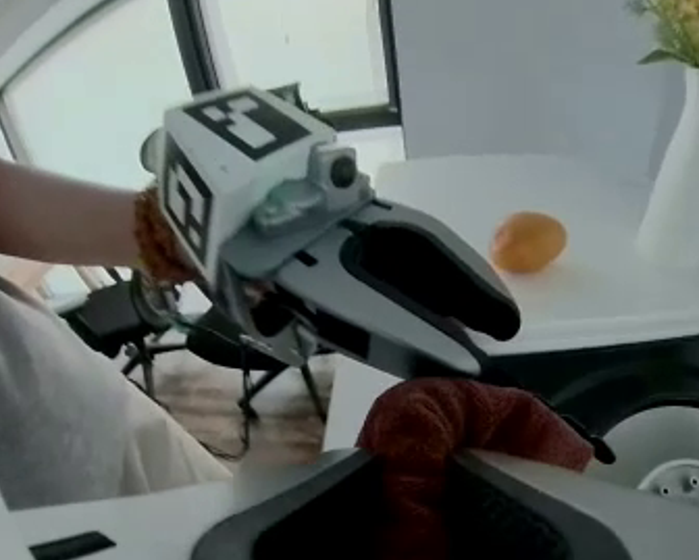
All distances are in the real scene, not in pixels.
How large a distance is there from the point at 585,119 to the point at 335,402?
133.2cm

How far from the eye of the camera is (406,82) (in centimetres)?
103.4

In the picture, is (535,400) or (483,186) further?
(483,186)

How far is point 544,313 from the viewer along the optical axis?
0.28 metres

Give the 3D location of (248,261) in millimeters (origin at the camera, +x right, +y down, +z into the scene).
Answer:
(-46, -9, 143)

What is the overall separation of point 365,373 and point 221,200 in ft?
0.66

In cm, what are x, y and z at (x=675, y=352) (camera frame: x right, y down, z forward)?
(19.0, 4.2, 12.1)

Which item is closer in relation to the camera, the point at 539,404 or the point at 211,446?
the point at 539,404

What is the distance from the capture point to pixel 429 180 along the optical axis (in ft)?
1.98

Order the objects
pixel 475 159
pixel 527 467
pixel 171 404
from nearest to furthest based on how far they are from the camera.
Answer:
pixel 527 467 → pixel 475 159 → pixel 171 404

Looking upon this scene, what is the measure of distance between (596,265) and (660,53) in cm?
26.8

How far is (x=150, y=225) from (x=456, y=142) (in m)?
1.17

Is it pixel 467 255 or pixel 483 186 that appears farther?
pixel 483 186

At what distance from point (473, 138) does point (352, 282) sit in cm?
118.0

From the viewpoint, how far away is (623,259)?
308 millimetres

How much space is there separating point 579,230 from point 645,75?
3.680 ft

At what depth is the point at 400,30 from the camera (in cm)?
93.1

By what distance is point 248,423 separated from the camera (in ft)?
4.54

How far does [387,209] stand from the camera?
190 millimetres

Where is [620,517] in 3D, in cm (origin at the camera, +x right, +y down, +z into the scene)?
(5.5, 5.1, 4.0)

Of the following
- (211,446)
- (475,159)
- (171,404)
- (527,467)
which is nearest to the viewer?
(527,467)

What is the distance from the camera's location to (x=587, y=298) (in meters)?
0.28

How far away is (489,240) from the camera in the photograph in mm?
397
